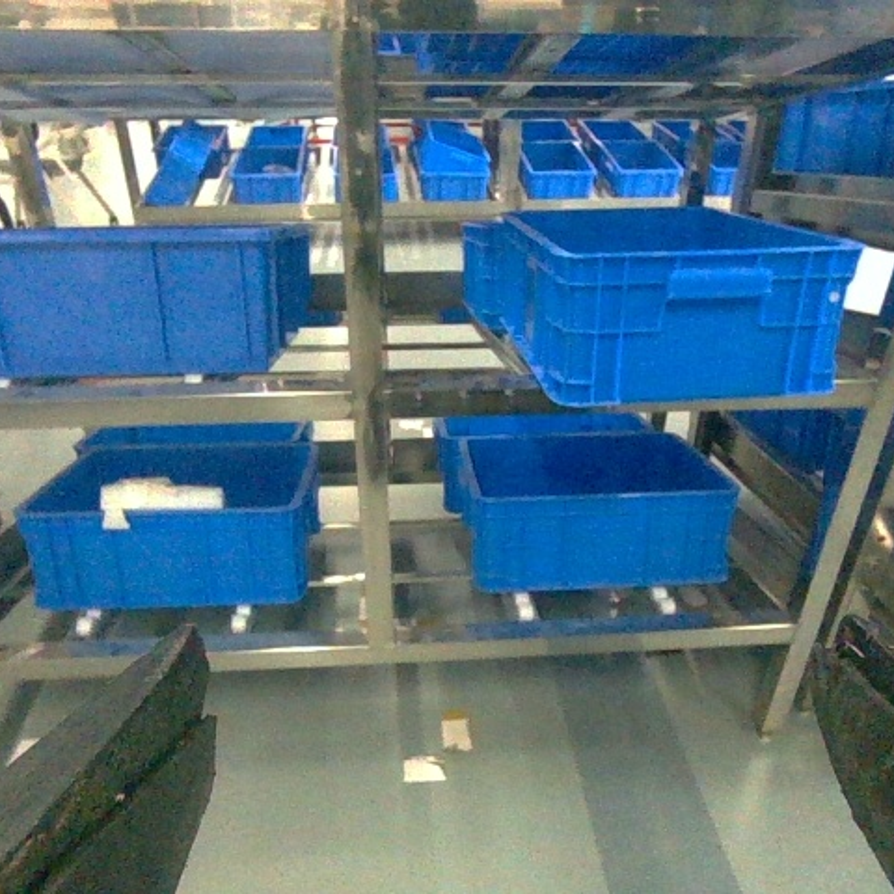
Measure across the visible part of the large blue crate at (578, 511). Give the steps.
Real span ≈ 42.0 cm
Opposite edges: (466, 515), (734, 507)
Span in the image = sqrt((734 - 466)^2 + (515 - 507)^2) = 268 px
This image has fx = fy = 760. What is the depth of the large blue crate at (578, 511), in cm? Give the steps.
Depth = focal length * real span / span in the image = 760 * 42.0 / 268 = 119.1 cm
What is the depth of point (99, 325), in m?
0.894
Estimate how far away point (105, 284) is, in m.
0.876
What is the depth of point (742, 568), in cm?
133.9
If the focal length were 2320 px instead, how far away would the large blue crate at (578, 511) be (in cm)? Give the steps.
Depth = focal length * real span / span in the image = 2320 * 42.0 / 268 = 363.6 cm
